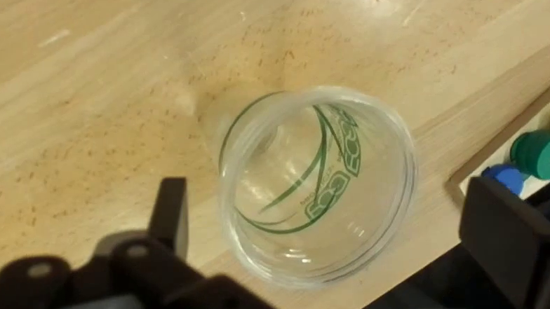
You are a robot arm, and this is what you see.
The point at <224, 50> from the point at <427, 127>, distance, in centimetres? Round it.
~17 centimetres

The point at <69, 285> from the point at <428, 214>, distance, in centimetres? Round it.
~36 centimetres

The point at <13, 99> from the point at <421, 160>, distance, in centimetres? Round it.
~29 centimetres

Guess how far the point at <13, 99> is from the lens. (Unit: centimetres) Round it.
~27 centimetres

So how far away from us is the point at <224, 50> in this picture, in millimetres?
~310 millimetres

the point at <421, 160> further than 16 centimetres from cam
yes

